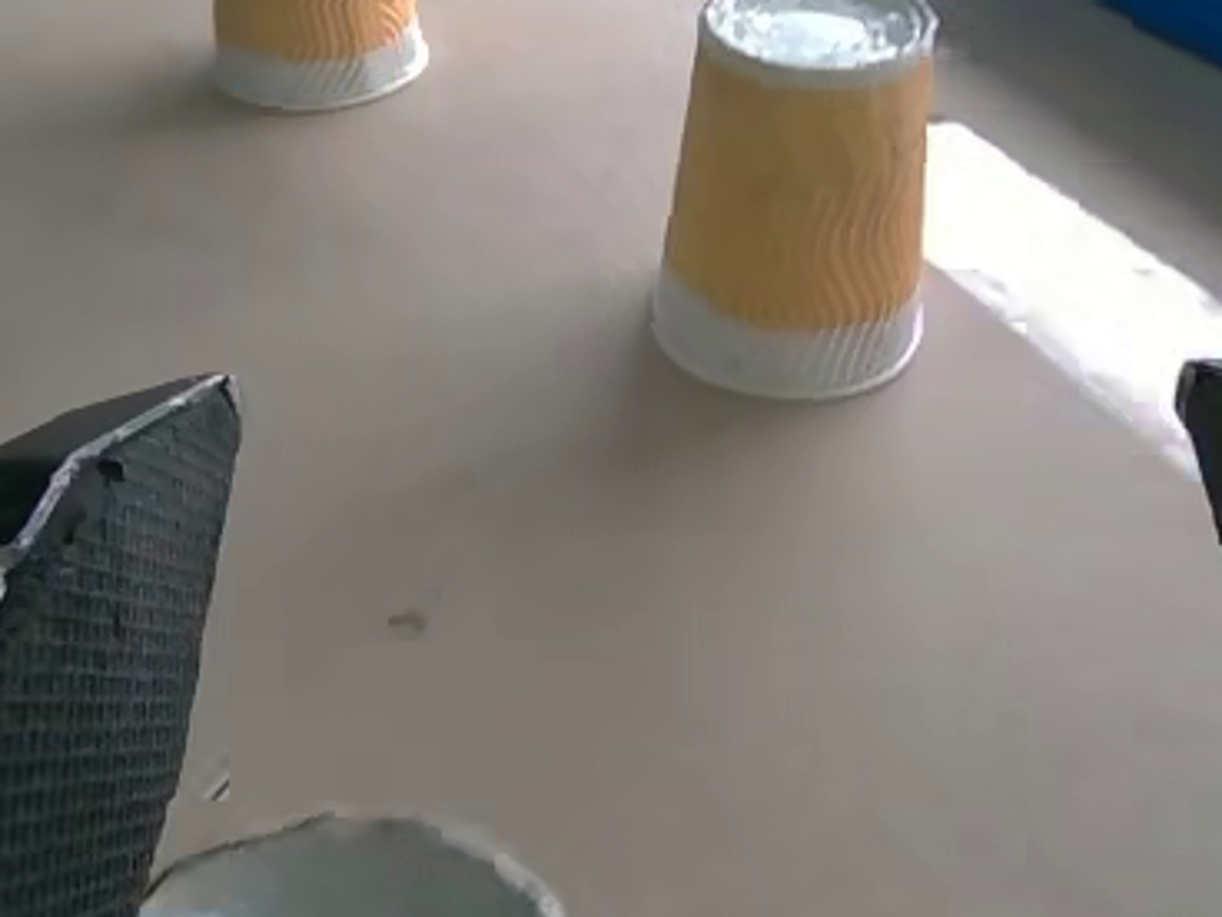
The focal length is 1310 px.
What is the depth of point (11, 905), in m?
0.065
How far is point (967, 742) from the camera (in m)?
0.239
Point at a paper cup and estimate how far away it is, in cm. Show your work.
Location: (795, 227)
Edge pixels: (677, 180), (923, 191)
Apparent span = √((923 − 677)² + (191 − 180)²) = 246 px
Physical span ≈ 5.7 cm
Depth = focal length × physical span / apparent span = 1310 × 5.7 / 246 = 30.4 cm
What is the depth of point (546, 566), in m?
0.273
